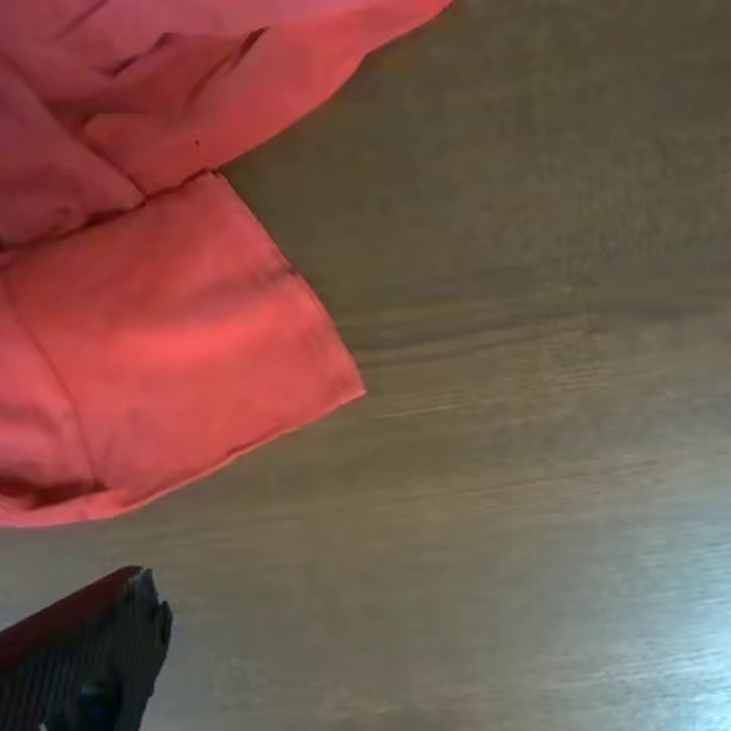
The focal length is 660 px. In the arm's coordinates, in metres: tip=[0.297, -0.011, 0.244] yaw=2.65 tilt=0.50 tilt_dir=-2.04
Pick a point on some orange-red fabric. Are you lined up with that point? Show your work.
Orange-red fabric: pixel (80, 342)
Spot straight below the gripper: (473, 462)
Error right in the image ≈ -0.208 m
Error up in the image ≈ 0.063 m
Image right, in the arm's axes = (cos(yaw), sin(yaw)) = (cos(2.65), sin(2.65)) = (-0.882, 0.472)
Image up, in the arm's axes = (-sin(yaw), cos(yaw)) = (-0.472, -0.882)
Move = error right × image right + error up × image up = -0.208 × (-0.882, 0.472) + 0.063 × (-0.472, -0.882) = (0.154, -0.154) m
Target = tip + move = (0.297, -0.011) + (0.154, -0.154) = (0.451, -0.165) m
Length of the move = √(0.154² + (-0.154)²) = 0.218 m
Lined up (within 0.02 m)? 0.218 ≥ 0.02, so no
